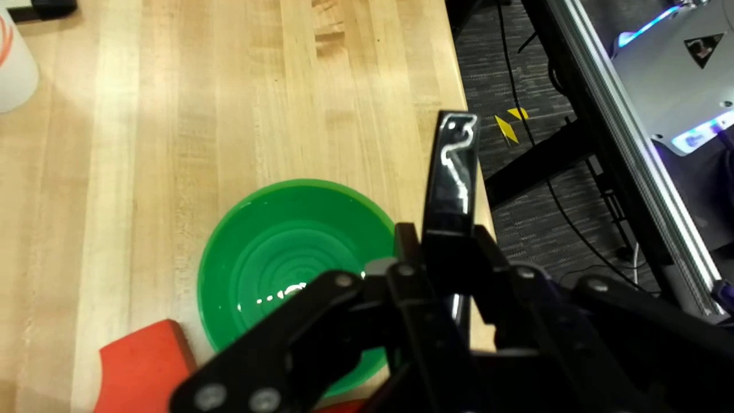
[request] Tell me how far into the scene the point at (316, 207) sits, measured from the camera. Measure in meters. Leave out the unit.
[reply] 0.269
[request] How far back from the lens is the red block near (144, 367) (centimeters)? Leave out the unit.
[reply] 21.6
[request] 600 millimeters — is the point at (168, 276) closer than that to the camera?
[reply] Yes
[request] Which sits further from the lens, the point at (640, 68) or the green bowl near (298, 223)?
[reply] point at (640, 68)
